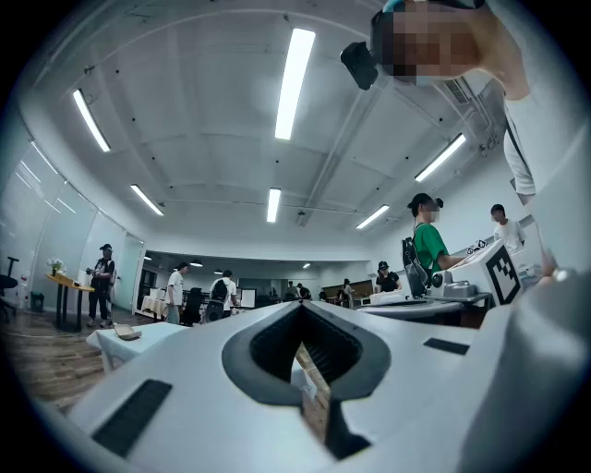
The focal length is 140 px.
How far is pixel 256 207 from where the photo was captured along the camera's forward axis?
432.8cm

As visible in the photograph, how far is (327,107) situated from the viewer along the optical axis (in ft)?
5.755

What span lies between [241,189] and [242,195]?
218mm

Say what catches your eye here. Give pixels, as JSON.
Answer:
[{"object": "case", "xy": [126, 332]}]

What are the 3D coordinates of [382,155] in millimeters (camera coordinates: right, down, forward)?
(1749, -1620, 2397)

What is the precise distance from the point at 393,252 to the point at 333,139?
4113mm

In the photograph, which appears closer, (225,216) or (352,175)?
(352,175)

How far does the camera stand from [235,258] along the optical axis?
4039mm

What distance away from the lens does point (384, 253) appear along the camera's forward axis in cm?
463.8

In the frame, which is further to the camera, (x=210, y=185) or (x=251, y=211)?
(x=251, y=211)

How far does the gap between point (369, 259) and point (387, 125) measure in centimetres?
455.9

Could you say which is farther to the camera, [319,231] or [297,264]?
[297,264]

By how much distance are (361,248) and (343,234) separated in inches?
35.66

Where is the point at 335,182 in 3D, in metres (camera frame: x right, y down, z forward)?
(0.921, -1.260, 3.220)

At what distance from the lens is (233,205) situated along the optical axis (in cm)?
419.3

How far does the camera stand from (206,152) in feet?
8.042

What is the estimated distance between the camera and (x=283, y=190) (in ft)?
11.898

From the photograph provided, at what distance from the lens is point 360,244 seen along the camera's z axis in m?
5.263
